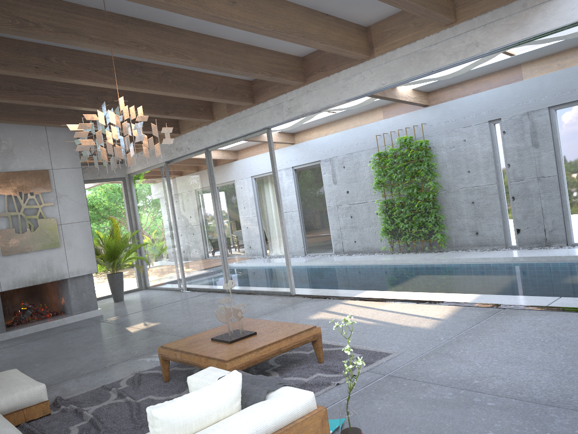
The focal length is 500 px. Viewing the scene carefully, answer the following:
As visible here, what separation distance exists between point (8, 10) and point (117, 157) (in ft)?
6.96

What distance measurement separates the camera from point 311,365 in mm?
4433

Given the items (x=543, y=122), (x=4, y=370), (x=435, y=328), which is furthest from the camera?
(x=543, y=122)

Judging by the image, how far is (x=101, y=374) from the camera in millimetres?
5210

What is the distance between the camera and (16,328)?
833cm

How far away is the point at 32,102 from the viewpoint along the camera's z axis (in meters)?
6.88

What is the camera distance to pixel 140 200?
11501 mm

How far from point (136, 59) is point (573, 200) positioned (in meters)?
7.54

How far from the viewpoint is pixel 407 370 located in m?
4.02

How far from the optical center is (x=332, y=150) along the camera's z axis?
12.6 metres

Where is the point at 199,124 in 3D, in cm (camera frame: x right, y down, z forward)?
(-165, -171, 922)

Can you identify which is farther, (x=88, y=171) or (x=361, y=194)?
(x=361, y=194)

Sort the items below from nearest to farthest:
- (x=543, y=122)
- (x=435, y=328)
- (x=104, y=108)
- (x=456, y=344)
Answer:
1. (x=104, y=108)
2. (x=456, y=344)
3. (x=435, y=328)
4. (x=543, y=122)

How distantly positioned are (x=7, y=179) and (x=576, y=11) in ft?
26.8

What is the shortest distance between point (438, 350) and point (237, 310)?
1.81m

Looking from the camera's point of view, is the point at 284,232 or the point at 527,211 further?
the point at 527,211

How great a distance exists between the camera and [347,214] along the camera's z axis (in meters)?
12.5

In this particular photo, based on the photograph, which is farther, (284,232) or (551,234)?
(551,234)

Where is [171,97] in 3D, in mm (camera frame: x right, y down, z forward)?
(-1958, -1986, 8326)

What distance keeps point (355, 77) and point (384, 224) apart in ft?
17.9

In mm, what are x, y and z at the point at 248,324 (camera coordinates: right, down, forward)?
(-400, 1061, 4966)

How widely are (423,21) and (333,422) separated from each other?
447 centimetres

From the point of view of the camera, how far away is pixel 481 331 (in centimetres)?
475
